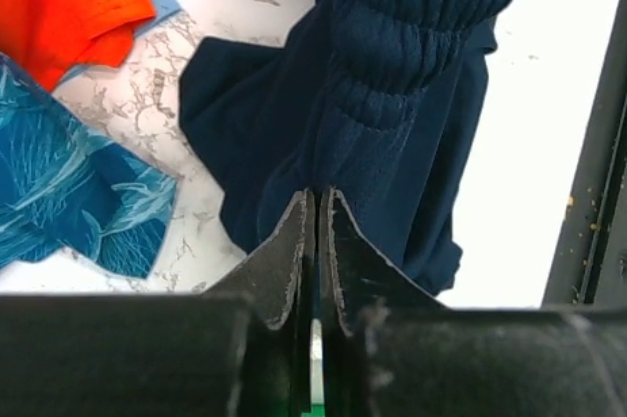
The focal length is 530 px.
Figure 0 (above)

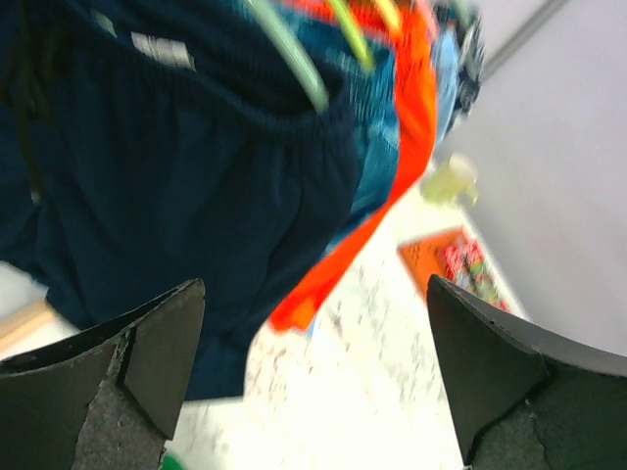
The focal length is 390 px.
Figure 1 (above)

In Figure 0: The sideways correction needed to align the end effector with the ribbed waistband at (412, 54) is 0.030 meters to the right.
